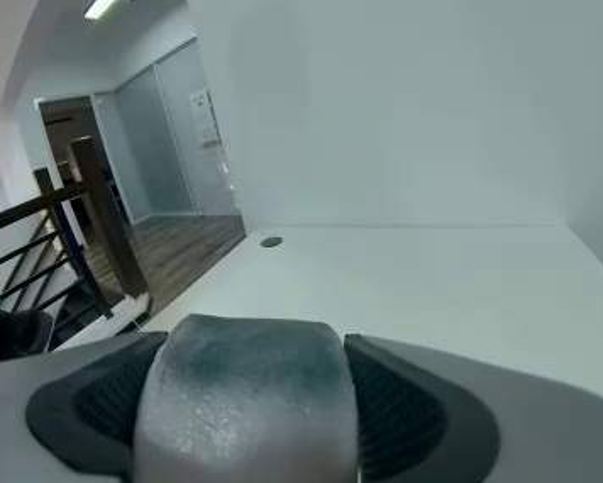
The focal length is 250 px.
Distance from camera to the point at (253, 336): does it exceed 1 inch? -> yes
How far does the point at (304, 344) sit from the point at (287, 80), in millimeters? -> around 651 millimeters
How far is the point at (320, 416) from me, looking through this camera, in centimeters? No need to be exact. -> around 7 centimeters
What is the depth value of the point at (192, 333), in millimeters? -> around 90 millimeters
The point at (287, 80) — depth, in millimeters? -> around 569 millimeters
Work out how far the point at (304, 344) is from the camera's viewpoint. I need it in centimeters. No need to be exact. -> around 9 centimeters
